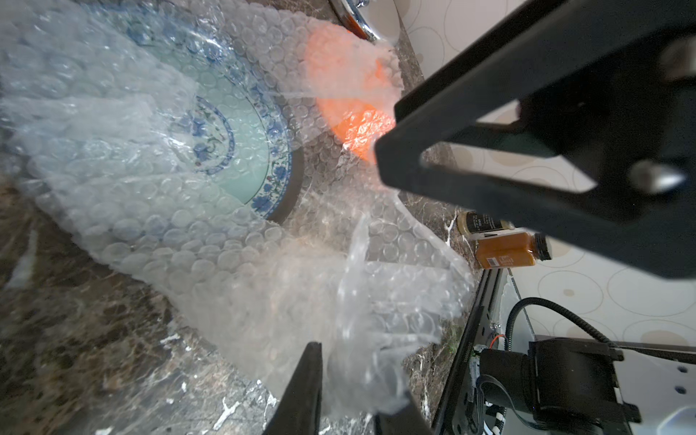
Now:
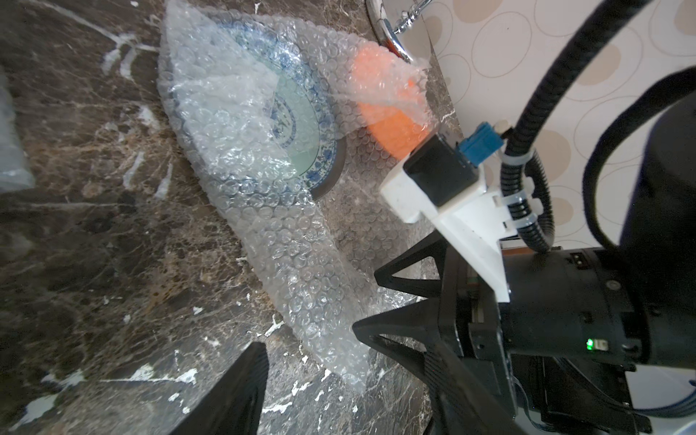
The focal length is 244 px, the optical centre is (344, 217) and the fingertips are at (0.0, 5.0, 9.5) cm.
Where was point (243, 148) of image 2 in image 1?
[141, 185]
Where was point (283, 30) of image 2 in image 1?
[204, 11]
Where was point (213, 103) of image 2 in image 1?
[80, 129]
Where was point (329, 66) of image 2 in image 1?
[274, 56]
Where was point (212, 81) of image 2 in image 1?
[78, 99]
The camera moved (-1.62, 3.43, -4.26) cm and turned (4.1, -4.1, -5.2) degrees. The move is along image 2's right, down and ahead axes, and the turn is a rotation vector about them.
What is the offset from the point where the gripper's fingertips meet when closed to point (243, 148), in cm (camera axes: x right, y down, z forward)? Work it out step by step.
Same point in image 1: (141, 185)
Lens distortion: small
Without the rotation = (141, 185) rotated by (-4.1, 4.1, 5.2) degrees = (173, 188)
Shift in x = 173 - 243 = -70 px
Pixels from centre = 173 - 344 = -171 px
Depth = (focal length · move right - pixels from centre · move ahead) / shift = (244 · (-1.62) - (-171) · (-4.26)) / (-70) = (-395.28 - 728.46) / (-70) = -1123.74 / (-70) = 16.1 cm
Right of the camera ≈ -6.6 cm
Down from the camera ≈ -4.2 cm
From the fingertips = (right, down, depth) - fingertips = (-6.6, -4.2, 16.1) - (0.0, 5.0, 9.5) = (-6.6, -9.2, 6.6) cm
Between the fingers? no
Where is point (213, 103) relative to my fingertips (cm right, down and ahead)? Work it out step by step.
Same point in image 1: (80, 129)
Lens distortion: small
Without the rotation = (80, 129) rotated by (-4.1, 4.1, 5.2) degrees = (128, 133)
Shift in x = 128 - 213 = -85 px
Pixels from centre = 128 - 344 = -216 px
Depth = (focal length · move right - pixels from centre · move ahead) / shift = (244 · (-1.62) - (-216) · (-4.26)) / (-85) = (-395.28 - 920.16) / (-85) = -1315.44 / (-85) = 15.5 cm
Right of the camera ≈ -8.4 cm
Down from the camera ≈ -6.8 cm
From the fingertips = (right, down, depth) - fingertips = (-8.4, -6.8, 15.5) - (0.0, 5.0, 9.5) = (-8.4, -11.8, 6.0) cm
Between the fingers? no
